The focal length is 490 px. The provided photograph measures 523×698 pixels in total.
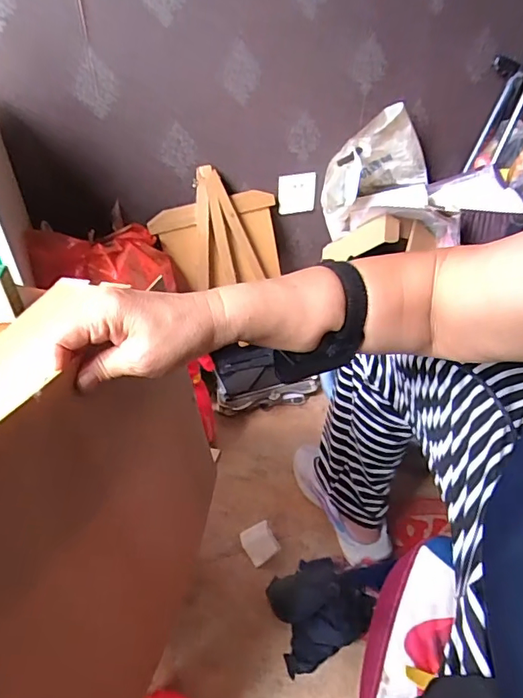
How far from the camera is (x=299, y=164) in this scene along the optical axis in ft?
3.662

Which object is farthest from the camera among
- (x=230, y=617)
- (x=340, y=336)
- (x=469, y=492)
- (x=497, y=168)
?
(x=497, y=168)

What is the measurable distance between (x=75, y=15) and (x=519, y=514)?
95.7 cm

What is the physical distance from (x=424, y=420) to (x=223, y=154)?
0.742 m

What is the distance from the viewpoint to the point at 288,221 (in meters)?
1.169

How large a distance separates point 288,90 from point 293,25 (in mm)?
114

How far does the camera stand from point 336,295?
1.229 feet

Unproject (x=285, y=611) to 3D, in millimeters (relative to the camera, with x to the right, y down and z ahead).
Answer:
(37, 392, 735)

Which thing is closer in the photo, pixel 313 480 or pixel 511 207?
pixel 313 480

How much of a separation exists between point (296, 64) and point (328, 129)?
0.157 m

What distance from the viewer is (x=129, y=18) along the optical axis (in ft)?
2.757

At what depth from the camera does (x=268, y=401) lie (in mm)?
1095

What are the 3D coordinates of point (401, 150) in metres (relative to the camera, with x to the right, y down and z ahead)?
(0.315, -0.447, 1.111)

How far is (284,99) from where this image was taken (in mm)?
1022

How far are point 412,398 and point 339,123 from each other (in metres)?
0.761

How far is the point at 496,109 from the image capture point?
1124 mm

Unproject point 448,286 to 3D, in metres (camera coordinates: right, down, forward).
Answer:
(0.144, -0.048, 0.378)

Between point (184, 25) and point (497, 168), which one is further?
point (497, 168)

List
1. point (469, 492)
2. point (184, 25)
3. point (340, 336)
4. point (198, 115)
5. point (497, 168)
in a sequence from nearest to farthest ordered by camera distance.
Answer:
point (340, 336) → point (469, 492) → point (184, 25) → point (198, 115) → point (497, 168)

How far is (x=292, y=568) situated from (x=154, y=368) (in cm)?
61.5

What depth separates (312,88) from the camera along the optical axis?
1024mm

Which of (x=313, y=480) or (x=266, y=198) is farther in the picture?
(x=266, y=198)

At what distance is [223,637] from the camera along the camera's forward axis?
2.460 feet
